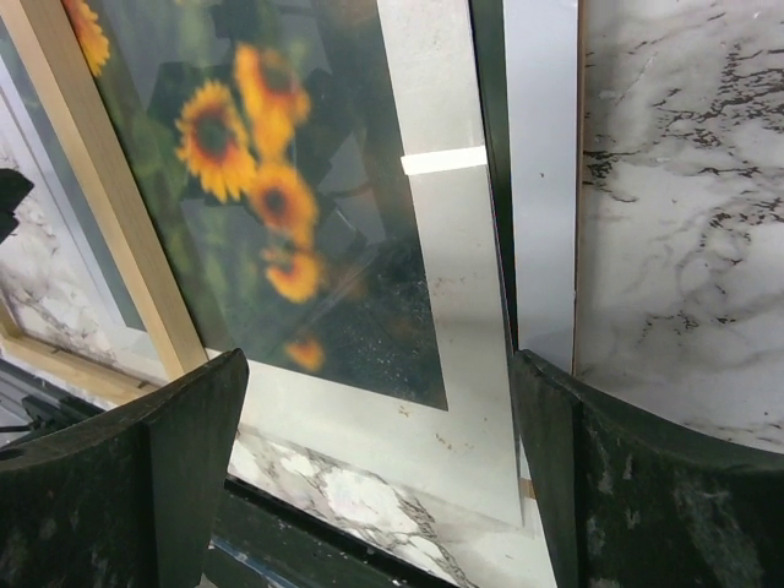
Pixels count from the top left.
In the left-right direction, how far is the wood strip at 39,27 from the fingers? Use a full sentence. The left/right displacement of the wood strip at 39,27 relative to the tool tip is 14.2 cm left.
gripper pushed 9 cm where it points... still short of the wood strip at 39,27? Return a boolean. true
